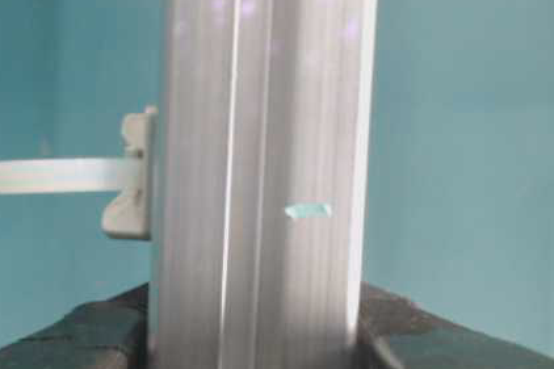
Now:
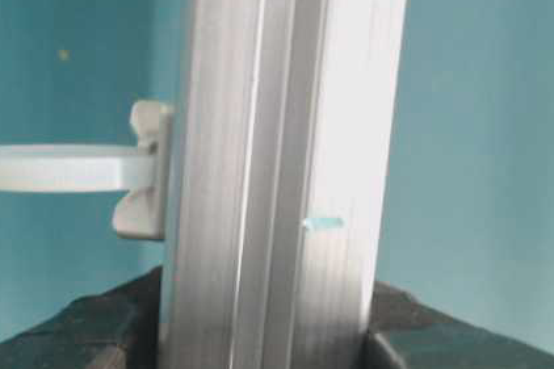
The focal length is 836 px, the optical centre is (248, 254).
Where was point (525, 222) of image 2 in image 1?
[400, 274]
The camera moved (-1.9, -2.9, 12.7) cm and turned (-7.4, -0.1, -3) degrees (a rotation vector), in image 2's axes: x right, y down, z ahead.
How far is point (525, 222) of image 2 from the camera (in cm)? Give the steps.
In image 1: (400, 274)
Lens distortion: small
With the camera's turn undone = (400, 274) rotated by (7.4, 0.1, 3) degrees = (404, 174)
Shift in x = 404 - 525 = -121 px
Pixels from centre = 404 - 248 = 156 px
Depth = (focal length · move right - pixels from centre · move ahead) / shift = (836 · (-1.9) - 156 · 12.7) / (-121) = (-1588.4 - 1981.2) / (-121) = -3569.6 / (-121) = 29.5 cm
